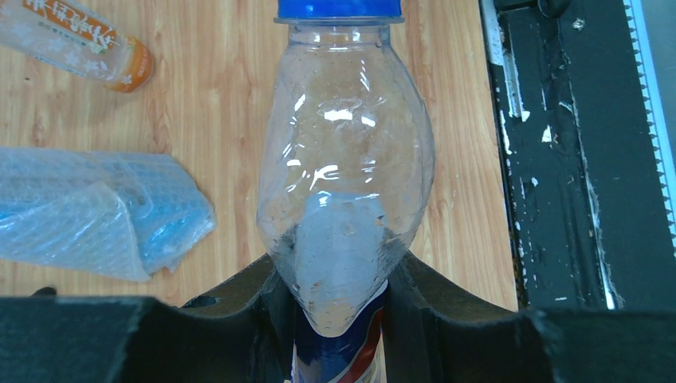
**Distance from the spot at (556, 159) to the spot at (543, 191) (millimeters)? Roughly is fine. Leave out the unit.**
31

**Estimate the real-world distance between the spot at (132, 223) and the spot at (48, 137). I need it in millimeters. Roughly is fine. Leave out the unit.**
261

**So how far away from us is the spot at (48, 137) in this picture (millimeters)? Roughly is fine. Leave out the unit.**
441

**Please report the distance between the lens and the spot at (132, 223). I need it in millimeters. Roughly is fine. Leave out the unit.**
301

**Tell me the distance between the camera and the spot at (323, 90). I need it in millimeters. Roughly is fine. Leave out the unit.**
78

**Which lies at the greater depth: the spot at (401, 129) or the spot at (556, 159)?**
spot at (556, 159)

